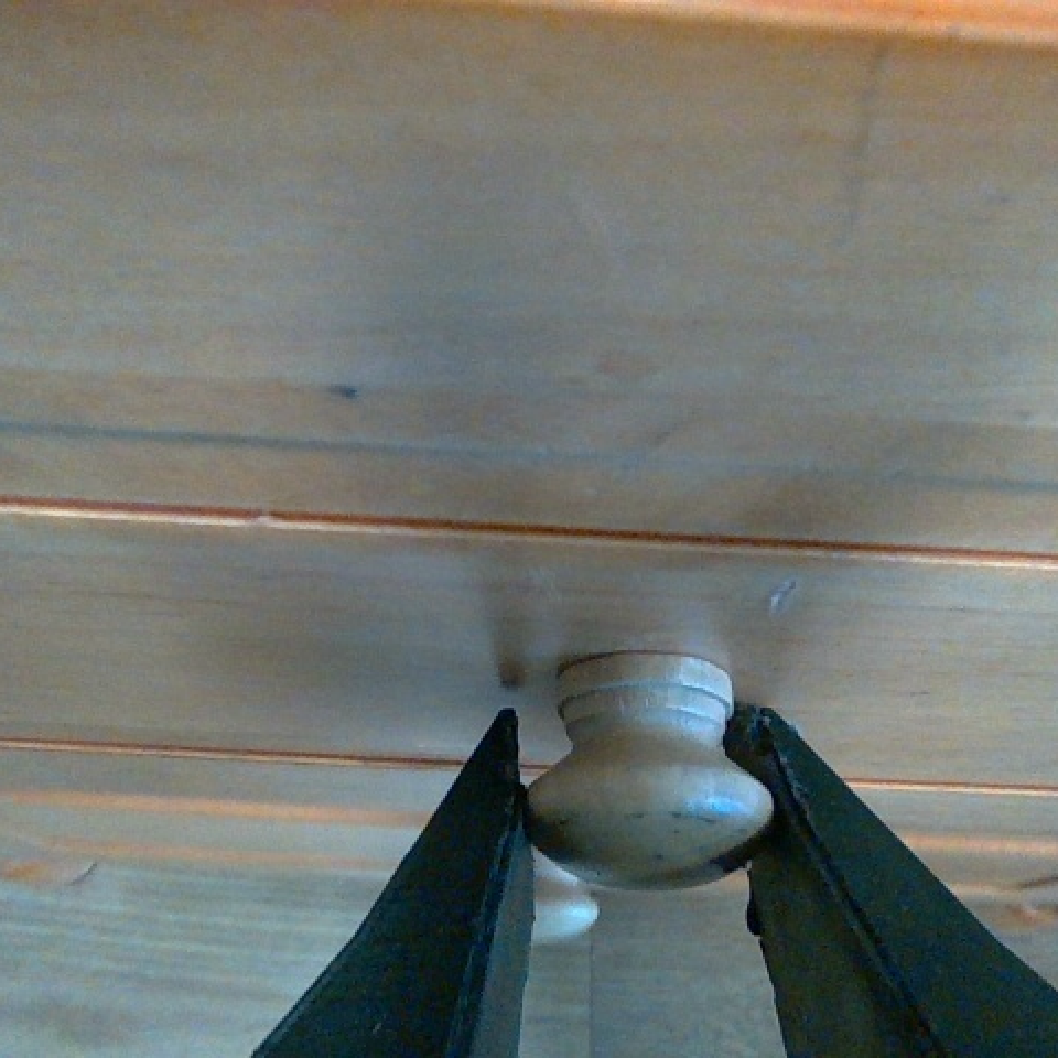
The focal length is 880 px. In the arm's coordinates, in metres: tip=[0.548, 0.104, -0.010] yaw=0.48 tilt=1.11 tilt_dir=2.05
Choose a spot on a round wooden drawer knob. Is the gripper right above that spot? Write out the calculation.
Round wooden drawer knob: pixel (646, 772)
Spot straight below the gripper: (612, 736)
Offset right in the picture ~ 0.001 m
Offset up in the picture ~ -0.011 m
Picture right, in the arm's axes = (cos(yaw), sin(yaw)) = (cos(0.48), sin(0.48)) = (0.887, 0.462)
Picture up, in the arm's axes = (-sin(yaw), cos(yaw)) = (-0.462, 0.887)
Move = offset right * picture right + offset up * picture up = 0.001 * (0.887, 0.462) + (-0.011) * (-0.462, 0.887) = (0.006, -0.009) m
Target = tip + move = (0.548, 0.104) + (0.006, -0.009) = (0.554, 0.095) m
Length of the move = sqrt(0.006**2 + (-0.009)**2) = 0.011 m
Lined up (within 0.02 m)? 0.011 < 0.02, so yes
